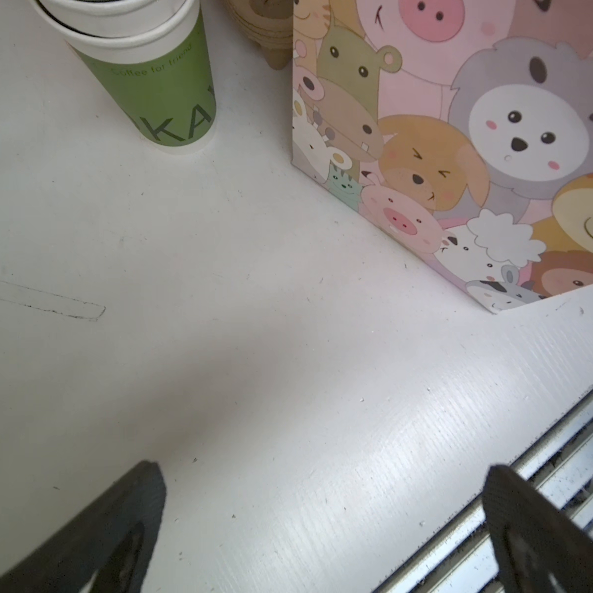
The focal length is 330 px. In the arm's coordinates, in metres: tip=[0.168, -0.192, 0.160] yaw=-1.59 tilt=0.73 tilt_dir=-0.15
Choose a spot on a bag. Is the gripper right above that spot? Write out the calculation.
Bag: pixel (519, 129)
Going straight down, the gripper lands at: (296, 429)
Offset right in the picture ≈ 0.088 m
Offset up in the picture ≈ 0.127 m
Picture right, in the arm's axes = (cos(yaw), sin(yaw)) = (cos(-1.59), sin(-1.59)) = (-0.019, -1.000)
Picture up, in the arm's axes = (-sin(yaw), cos(yaw)) = (1.000, -0.019)
Move = offset right · picture right + offset up · picture up = 0.088 · (-0.019, -1.000) + 0.127 · (1.000, -0.019) = (0.125, -0.090) m
New position = tip + move = (0.168, -0.192) + (0.125, -0.090) = (0.293, -0.282) m
Distance to move = √(0.125² + (-0.090)²) = 0.154 m
Lined up (within 0.02 m)? 0.154 ≥ 0.02, so no
